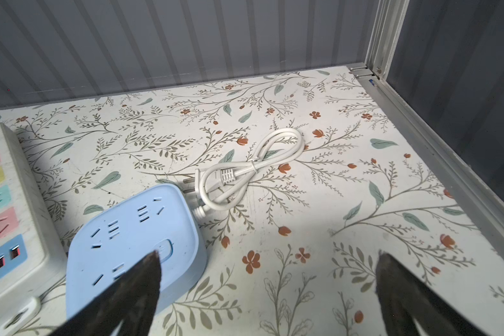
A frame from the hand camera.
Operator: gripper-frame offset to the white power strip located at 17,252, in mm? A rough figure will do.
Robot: left by 214, down by 76, forward by 66
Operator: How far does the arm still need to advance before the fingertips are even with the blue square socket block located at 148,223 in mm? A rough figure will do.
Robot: 81
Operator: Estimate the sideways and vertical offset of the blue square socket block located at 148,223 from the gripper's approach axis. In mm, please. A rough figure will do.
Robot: left by 105, down by 60
